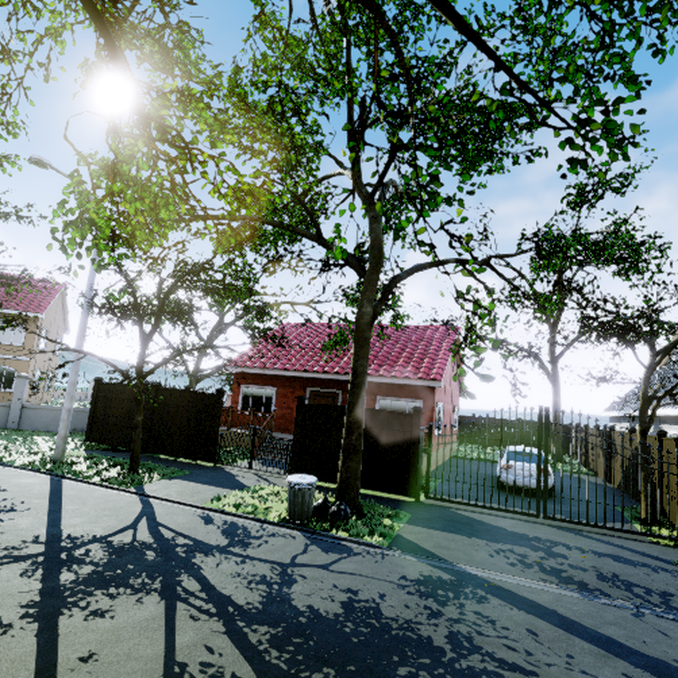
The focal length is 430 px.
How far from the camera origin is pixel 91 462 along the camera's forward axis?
44.6 ft

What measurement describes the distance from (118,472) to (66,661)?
30.2 feet

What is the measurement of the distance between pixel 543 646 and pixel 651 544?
6.83m

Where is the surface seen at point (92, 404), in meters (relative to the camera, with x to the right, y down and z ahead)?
(-9.87, 2.65, 17.20)

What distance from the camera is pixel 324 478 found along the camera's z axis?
1338 cm

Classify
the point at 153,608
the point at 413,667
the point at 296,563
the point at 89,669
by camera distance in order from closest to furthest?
the point at 89,669 → the point at 413,667 → the point at 153,608 → the point at 296,563

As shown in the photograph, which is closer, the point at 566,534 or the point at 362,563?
the point at 362,563

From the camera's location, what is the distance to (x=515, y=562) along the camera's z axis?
324 inches

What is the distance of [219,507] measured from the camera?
1021 centimetres

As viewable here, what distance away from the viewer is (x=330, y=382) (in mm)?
19844

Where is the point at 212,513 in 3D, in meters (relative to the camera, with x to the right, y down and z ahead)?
(-2.84, 3.94, 9.67)

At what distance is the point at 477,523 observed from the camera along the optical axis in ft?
34.6

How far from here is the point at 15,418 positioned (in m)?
19.4

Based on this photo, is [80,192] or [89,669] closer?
[89,669]

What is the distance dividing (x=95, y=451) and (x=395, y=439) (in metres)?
11.2

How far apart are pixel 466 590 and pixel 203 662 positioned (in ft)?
13.8

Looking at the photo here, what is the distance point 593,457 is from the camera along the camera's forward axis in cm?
2269

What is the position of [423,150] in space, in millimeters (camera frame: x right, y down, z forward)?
(1014, -2259, 5210)

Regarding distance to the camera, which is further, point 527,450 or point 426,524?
point 527,450

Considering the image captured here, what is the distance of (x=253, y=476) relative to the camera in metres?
13.8

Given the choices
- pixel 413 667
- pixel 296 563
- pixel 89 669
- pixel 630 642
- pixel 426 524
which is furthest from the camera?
pixel 426 524

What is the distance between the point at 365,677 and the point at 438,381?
13787 mm

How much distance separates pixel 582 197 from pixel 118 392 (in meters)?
20.7
